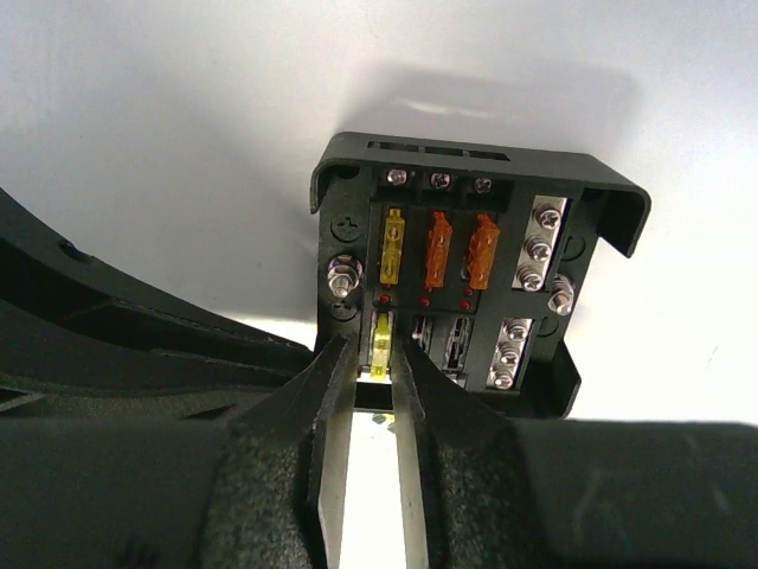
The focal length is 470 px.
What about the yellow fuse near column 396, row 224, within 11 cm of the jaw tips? Yes
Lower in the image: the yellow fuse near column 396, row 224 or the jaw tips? The jaw tips
